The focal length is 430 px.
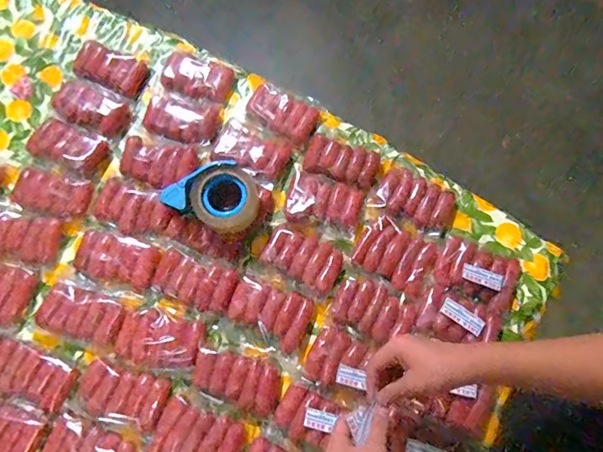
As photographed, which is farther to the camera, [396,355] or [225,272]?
[225,272]

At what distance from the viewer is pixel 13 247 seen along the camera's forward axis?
0.739 meters

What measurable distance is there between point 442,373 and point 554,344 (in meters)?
0.126

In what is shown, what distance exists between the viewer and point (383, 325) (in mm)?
694

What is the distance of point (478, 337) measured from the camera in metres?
0.674

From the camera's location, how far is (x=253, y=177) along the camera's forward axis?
0.763m

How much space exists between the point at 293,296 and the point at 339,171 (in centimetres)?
23.8

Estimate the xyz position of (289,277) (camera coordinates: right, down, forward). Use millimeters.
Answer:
(-20, 86, 721)

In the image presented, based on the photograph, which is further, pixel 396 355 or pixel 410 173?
pixel 410 173

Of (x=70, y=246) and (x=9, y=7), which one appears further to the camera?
(x=9, y=7)

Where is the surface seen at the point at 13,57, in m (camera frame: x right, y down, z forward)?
(-0.555, -0.324, 0.856)

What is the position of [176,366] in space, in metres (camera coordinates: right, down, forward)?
(-0.196, 0.220, 0.687)

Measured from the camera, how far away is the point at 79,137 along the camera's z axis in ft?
2.623

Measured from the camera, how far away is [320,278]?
0.724 metres

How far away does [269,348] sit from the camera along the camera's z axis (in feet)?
2.266

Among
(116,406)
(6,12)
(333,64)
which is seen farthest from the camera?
(333,64)

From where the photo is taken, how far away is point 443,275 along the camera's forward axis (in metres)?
0.711

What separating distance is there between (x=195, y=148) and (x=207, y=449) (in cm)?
49.9

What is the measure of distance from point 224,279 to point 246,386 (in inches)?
6.80

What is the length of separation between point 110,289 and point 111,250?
0.211 feet

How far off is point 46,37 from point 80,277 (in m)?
0.501

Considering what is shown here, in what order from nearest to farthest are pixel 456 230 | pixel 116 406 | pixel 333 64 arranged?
pixel 116 406 → pixel 456 230 → pixel 333 64

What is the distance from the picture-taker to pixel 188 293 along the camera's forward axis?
0.717m
